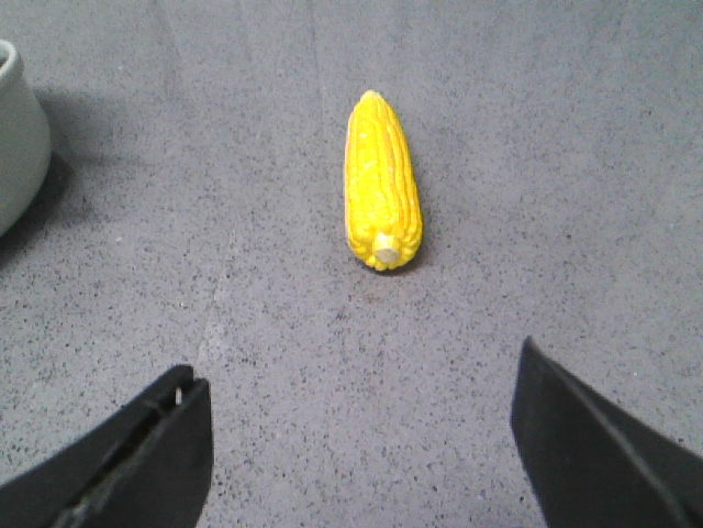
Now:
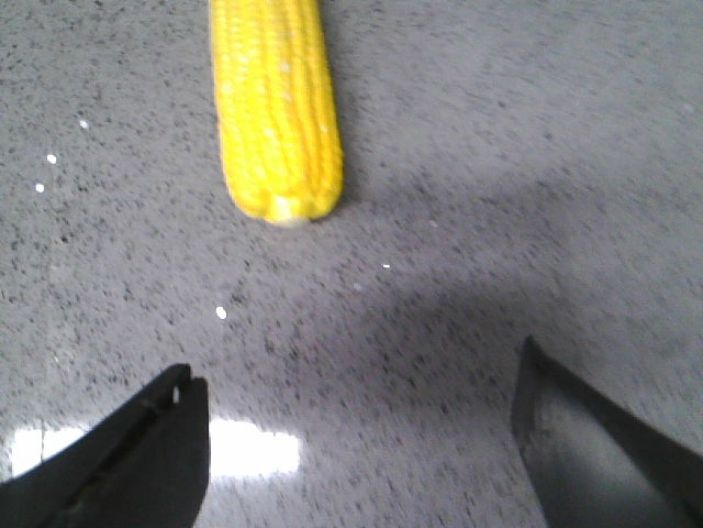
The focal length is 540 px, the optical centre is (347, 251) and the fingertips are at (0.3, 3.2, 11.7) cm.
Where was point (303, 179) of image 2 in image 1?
[398, 220]
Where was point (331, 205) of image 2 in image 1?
[413, 250]
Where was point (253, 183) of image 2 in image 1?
[366, 222]
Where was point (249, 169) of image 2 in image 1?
[364, 215]
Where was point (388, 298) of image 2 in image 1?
[452, 323]
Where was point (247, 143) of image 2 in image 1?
[364, 201]
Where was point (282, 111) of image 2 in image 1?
[387, 186]
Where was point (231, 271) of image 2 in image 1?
[338, 300]
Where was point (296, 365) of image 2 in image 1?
[381, 361]
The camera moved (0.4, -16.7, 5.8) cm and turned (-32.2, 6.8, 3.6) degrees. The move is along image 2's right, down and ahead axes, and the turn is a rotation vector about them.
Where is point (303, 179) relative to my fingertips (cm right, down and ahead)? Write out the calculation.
In image 1: (398, 220)
Lens distortion: small
Without the rotation = (398, 220) rotated by (32.2, -6.8, -3.6) degrees = (322, -135)
Disparity in y = -135 - 179 = -314 px
Pixels from centre = -135 - 251 = -386 px
Depth = (focal length × move down - pixels from centre × move ahead) / disparity = (540 × (-16.7) - (-386) × 5.8) / (-314) = (-9018 - (-2238.8)) / (-314) = -6779.2 / (-314) = 21.6 cm
Right of the camera = (x - centre x) × depth / focal length = (303 - 347) × 21.6 / 540 = -1.8 cm
Down from the camera = (y - centre y) × depth / focal length = (179 - 251) × 21.6 / 540 = -2.9 cm
Offset = (right, down, depth) - fingertips = (-1.8, -2.9, 21.6) - (0.3, 3.2, 11.7) = (-2.1, -6.1, 9.9) cm
Between the fingers? no
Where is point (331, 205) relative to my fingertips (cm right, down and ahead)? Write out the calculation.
In image 1: (413, 250)
Lens distortion: small
Without the rotation = (413, 250) rotated by (32.2, -6.8, -3.6) degrees = (342, -92)
Disparity in y = -92 - 205 = -297 px
Pixels from centre = -92 - 251 = -343 px
Depth = (focal length × move down - pixels from centre × move ahead) / disparity = (540 × (-16.7) - (-343) × 5.8) / (-297) = (-9018 - (-1989.4)) / (-297) = -7028.6 / (-297) = 23.7 cm
Right of the camera = (x - centre x) × depth / focal length = (331 - 347) × 23.7 / 540 = -0.7 cm
Down from the camera = (y - centre y) × depth / focal length = (205 - 251) × 23.7 / 540 = -2.0 cm
Offset = (right, down, depth) - fingertips = (-0.7, -2.0, 23.7) - (0.3, 3.2, 11.7) = (-1.0, -5.2, 12.0) cm
Between the fingers? no
